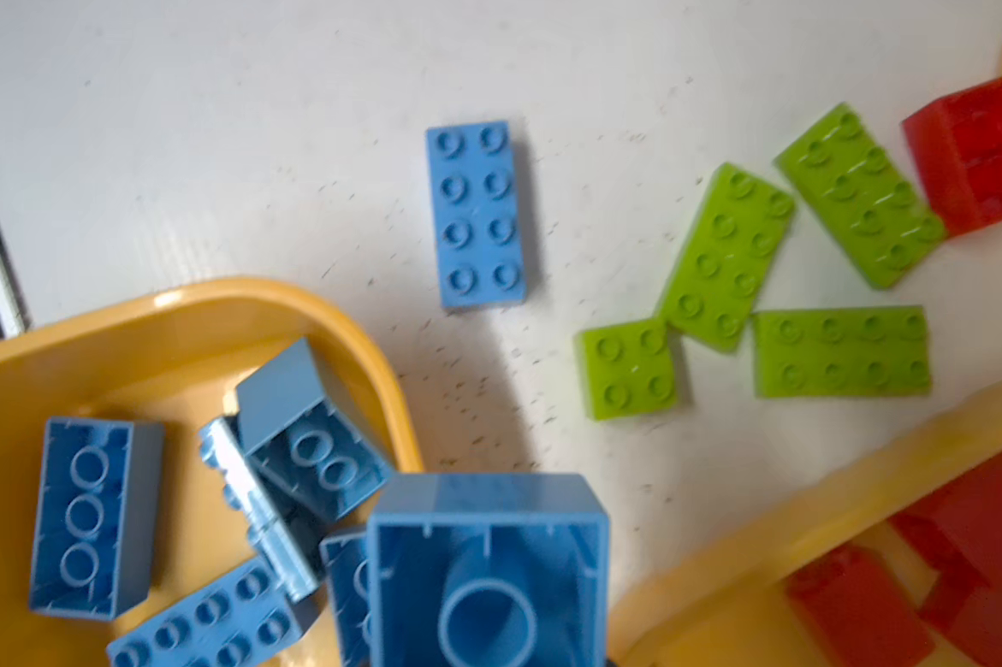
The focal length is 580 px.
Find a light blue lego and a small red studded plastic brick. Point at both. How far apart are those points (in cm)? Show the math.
Light blue lego: at (195, 647), depth ≈ 20.2 cm
Small red studded plastic brick: at (851, 605), depth ≈ 20.7 cm
Offset across the image ≈ 23.3 cm
Depth offset = 20.7 - 20.2 = 0.5 cm
Total distance = √(offset across the image² + depth offset²) = √(23.3² + 0.5²) = 23.3 cm
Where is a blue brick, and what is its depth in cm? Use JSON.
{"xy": [98, 476], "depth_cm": 21.0}
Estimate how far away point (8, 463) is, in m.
0.20
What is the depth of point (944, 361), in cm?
23.1
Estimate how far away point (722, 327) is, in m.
0.22
